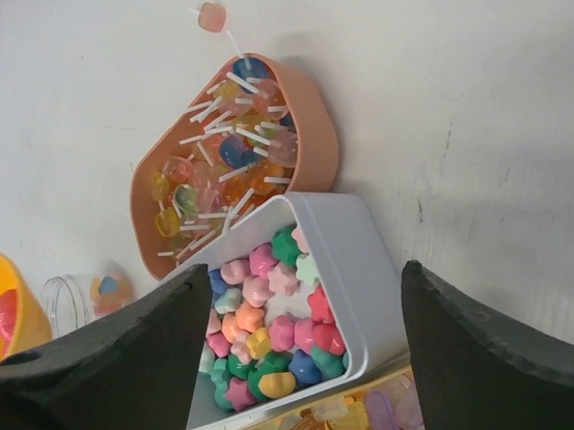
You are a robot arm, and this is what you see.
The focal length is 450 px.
depth reading for the spot at pixel (258, 299): 31.4 cm
depth reading for the spot at pixel (37, 427): 5.6 cm
depth reading for the spot at pixel (107, 333): 8.8 cm
depth reading for the spot at pixel (32, 7): 65.5 cm
depth reading for the spot at pixel (36, 310): 19.5 cm
depth reading for the spot at pixel (224, 409): 33.9 cm
